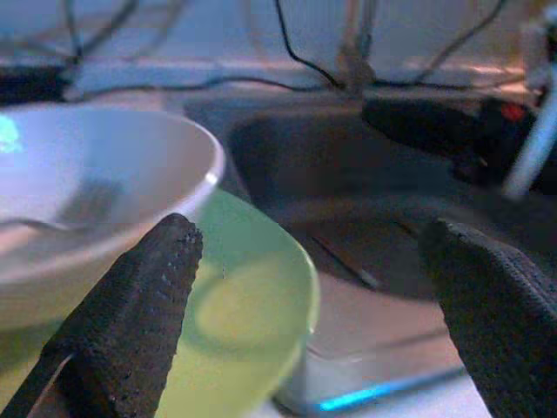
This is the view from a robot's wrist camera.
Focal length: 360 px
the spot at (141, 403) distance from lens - 6cm
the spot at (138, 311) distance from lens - 6cm
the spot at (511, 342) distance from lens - 7cm
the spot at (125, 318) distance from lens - 6cm
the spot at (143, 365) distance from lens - 6cm
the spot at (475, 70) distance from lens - 64cm
